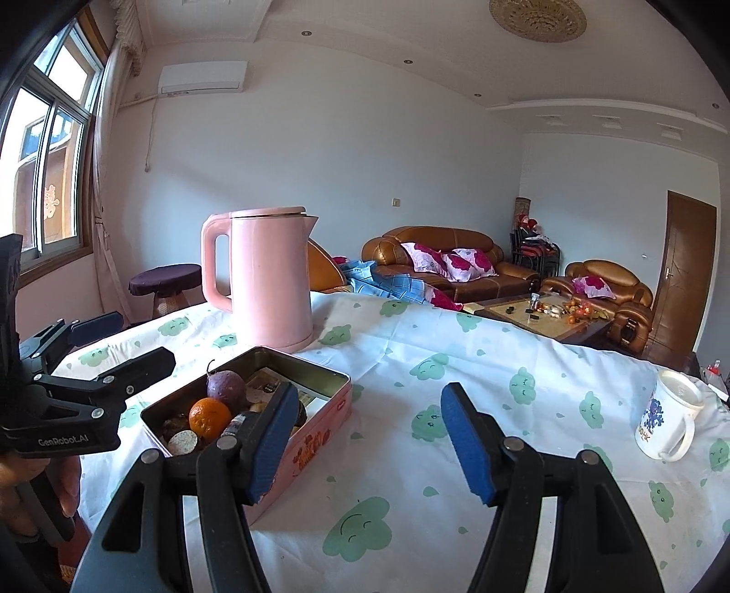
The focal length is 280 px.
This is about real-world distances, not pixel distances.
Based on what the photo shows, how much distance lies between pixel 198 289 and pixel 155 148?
4.423 feet

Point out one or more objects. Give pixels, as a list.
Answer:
- white mug (668, 422)

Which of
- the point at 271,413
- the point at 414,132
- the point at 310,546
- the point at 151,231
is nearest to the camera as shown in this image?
the point at 271,413

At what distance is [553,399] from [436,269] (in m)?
2.222

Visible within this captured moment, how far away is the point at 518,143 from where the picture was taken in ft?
11.802

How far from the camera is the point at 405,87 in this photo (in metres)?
2.437

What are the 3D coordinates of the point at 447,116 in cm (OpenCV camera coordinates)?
(100.7, -253.5, 282.4)

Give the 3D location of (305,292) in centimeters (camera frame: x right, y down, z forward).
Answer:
(-10.2, -3.5, 44.7)

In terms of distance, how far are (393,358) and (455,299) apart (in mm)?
2027

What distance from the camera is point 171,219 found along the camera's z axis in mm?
1845

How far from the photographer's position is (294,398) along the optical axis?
0.382 ft

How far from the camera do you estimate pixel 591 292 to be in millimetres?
2428

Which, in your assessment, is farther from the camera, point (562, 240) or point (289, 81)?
point (562, 240)

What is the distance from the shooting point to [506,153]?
3523 millimetres

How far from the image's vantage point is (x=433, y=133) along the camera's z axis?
282.4 cm

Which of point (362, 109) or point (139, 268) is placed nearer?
point (139, 268)

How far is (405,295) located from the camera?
1.630m

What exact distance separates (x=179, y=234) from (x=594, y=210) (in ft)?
16.447
